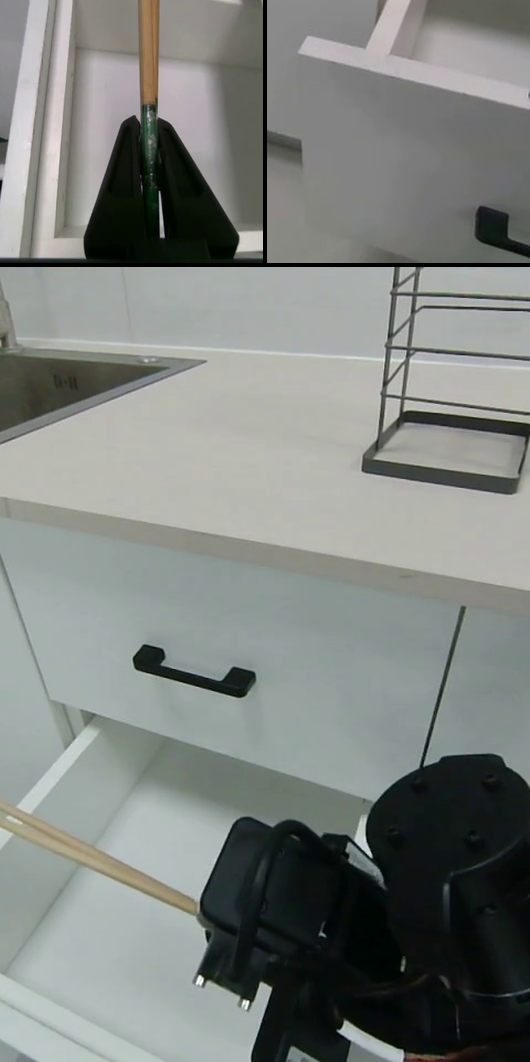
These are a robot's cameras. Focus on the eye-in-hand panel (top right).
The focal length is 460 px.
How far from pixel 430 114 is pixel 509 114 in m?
0.046

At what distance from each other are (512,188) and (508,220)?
0.037 m

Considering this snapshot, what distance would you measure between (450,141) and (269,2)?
0.361 m

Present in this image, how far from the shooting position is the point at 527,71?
55.2 centimetres

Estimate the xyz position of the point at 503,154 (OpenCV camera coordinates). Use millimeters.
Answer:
(64, 14, 300)

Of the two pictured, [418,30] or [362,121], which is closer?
[362,121]

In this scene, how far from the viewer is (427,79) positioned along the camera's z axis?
27.3 cm

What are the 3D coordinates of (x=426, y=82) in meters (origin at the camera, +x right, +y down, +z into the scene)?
(0.015, -0.029, 0.271)

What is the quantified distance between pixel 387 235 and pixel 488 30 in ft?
0.990

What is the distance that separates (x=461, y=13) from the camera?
60.2 cm

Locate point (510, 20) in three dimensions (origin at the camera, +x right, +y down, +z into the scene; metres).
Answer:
(0.138, -0.141, 0.605)

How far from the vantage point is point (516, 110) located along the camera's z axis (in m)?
0.270

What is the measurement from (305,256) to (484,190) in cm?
46.2

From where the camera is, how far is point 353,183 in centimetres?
36.6

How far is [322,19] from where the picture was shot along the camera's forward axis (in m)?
0.558

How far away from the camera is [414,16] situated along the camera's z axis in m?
0.442

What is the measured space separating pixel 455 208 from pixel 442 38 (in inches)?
10.59

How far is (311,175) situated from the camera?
37.1 cm

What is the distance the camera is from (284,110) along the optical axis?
0.695 metres
